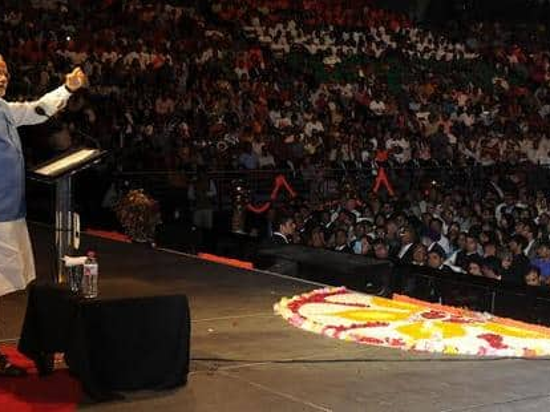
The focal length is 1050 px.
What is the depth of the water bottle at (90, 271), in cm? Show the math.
Endpoints: (91, 250), (89, 298)
Actual size ≈ 26.1 cm
Size in pixels = √((91 − 89)² + (298 − 250)²) = 48 px
Distance = focal length × actual size ÷ size in pixels = 1050 × 26.1 ÷ 48 = 570.9 cm
